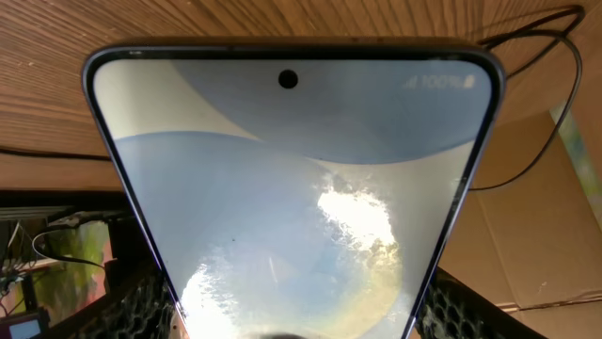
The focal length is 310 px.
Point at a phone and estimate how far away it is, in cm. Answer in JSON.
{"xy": [295, 147], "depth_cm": 6.6}
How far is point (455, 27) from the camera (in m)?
0.24
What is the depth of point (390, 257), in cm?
8.3
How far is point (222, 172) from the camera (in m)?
0.07
